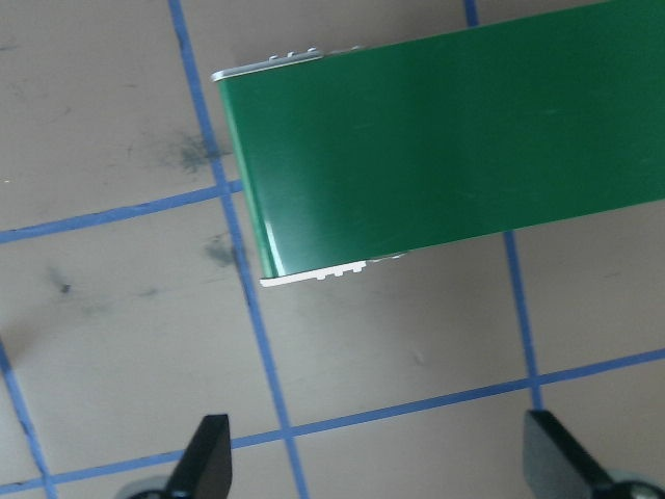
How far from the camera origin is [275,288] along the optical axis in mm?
440

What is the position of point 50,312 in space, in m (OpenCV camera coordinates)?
(-0.266, 0.061, 0.442)

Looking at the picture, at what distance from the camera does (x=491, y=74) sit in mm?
348

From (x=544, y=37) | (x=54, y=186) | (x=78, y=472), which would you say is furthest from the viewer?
(x=78, y=472)

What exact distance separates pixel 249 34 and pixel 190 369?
305 mm

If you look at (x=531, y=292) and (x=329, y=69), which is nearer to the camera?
(x=329, y=69)

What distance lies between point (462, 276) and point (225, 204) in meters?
0.22

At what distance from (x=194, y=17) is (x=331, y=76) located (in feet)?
0.49

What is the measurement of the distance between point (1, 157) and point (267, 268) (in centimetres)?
26.7

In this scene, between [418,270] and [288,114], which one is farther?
[418,270]

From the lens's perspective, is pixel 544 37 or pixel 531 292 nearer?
pixel 544 37

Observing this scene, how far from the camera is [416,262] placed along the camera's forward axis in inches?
17.26

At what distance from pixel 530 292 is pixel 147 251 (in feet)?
1.16

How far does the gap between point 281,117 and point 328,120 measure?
0.04 m

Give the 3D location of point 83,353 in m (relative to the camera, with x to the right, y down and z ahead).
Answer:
(-0.238, 0.100, 0.448)

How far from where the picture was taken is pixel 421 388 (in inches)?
17.98

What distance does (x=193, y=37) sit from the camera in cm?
40.7

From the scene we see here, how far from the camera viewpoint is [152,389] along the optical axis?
1.491ft

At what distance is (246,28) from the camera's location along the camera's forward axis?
16.00 inches

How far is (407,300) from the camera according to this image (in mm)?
444

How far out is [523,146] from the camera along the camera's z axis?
35.6 cm

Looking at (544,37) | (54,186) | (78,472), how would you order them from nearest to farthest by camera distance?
(544,37) < (54,186) < (78,472)

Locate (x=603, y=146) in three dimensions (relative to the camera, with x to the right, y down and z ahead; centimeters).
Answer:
(19.7, -7.5, 35.6)
